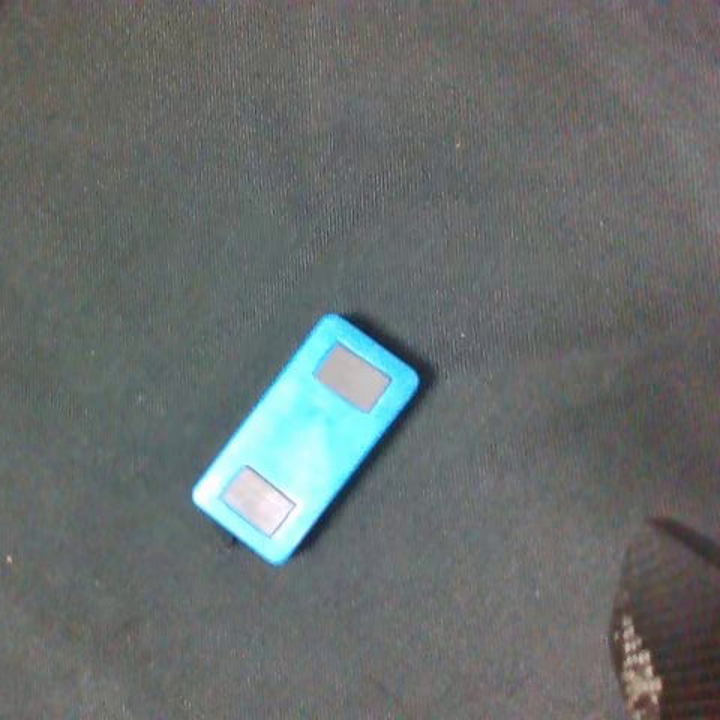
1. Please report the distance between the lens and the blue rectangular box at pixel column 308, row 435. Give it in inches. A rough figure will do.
16 in
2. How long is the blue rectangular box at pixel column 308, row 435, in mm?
112 mm
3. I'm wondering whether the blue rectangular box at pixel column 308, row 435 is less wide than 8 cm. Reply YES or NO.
YES
